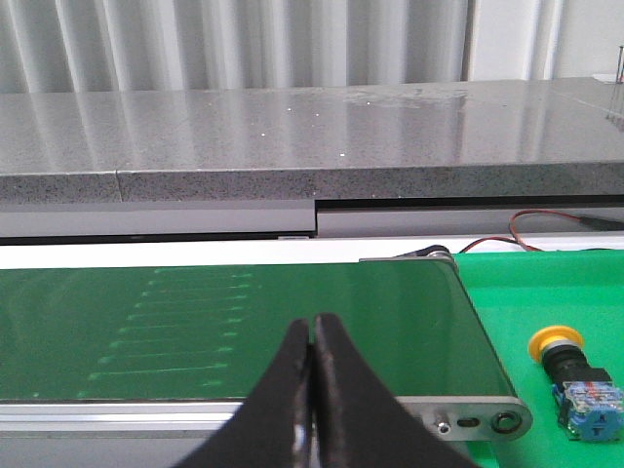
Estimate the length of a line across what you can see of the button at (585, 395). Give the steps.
Physical size ≈ 7.3 cm
Opposite edges: (556, 326), (605, 441)
Apparent size = √((605 − 556)² + (441 − 326)²) = 125 px
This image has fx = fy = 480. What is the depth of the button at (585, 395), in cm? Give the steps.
Depth = focal length × physical size ÷ apparent size = 480 × 7.3 ÷ 125 = 28.0 cm
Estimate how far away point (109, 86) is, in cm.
98.2
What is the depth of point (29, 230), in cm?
54.8
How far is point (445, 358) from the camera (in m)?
0.254
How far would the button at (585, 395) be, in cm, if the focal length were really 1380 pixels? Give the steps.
Depth = focal length × physical size ÷ apparent size = 1380 × 7.3 ÷ 125 = 80.6 cm
